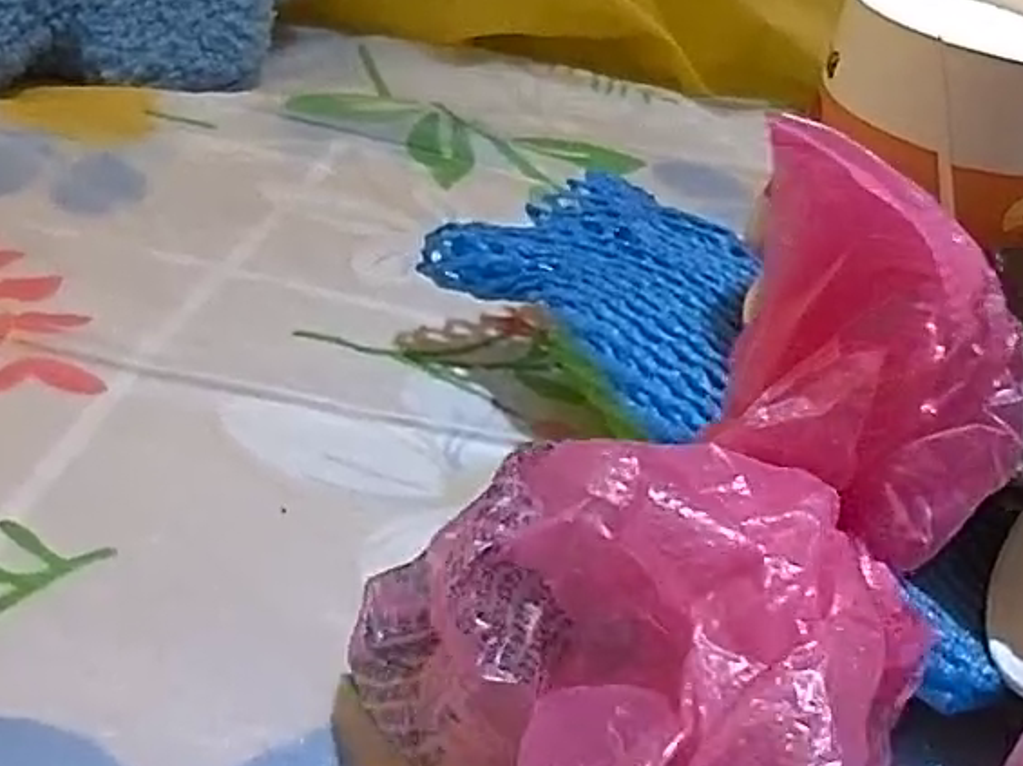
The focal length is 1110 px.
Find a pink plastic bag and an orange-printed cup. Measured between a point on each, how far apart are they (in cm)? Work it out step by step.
Pink plastic bag: pixel (683, 651), depth ~ 10.1 cm
Orange-printed cup: pixel (965, 78), depth ~ 17.3 cm
Difference in the image plane ~ 10.4 cm
Depth difference = 17.3 - 10.1 = 7.2 cm
Total distance = sqrt(difference in the image plane**2 + depth difference**2) = sqrt(10.4**2 + 7.2**2) = 12.6 cm
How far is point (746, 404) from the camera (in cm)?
13.2
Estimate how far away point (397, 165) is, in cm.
36.6
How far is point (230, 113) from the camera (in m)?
0.361
